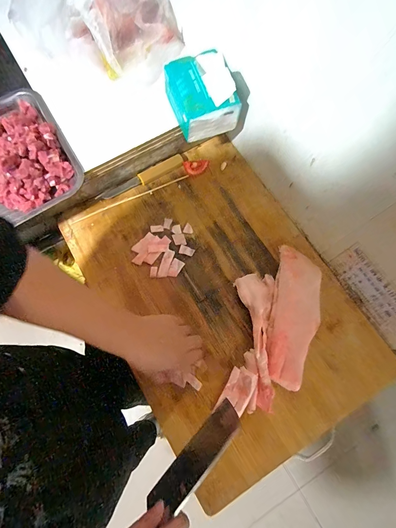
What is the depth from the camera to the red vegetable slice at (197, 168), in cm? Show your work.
Edge pixels: (183, 166), (208, 164)
Physical size across the view ≈ 5.1 cm
Apparent size = √((208 − 183)² + (166 − 164)²) = 25 px
Focal length ≈ 280 px
Depth = focal length × physical size / apparent size = 280 × 5.1 / 25 = 57.1 cm
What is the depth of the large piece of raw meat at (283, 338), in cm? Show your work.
Edge pixels: (285, 245), (266, 411)
Physical size across the view ≈ 27.7 cm
Apparent size = √((285 − 266)² + (411 − 245)²) = 167 px
Depth = focal length × physical size / apparent size = 280 × 27.7 / 167 = 46.4 cm
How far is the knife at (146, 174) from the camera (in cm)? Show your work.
Edge pixels: (102, 199), (182, 157)
Physical size across the view ≈ 18.2 cm
Apparent size = √((182 − 102)² + (199 − 157)²) = 90 px
Depth = focal length × physical size / apparent size = 280 × 18.2 / 90 = 56.6 cm
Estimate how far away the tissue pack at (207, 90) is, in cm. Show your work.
Edge pixels: (188, 56), (216, 136)
Physical size across the view ≈ 14.4 cm
Apparent size = √((216 − 188)² + (136 − 56)²) = 85 px
Depth = focal length × physical size / apparent size = 280 × 14.4 / 85 = 47.4 cm
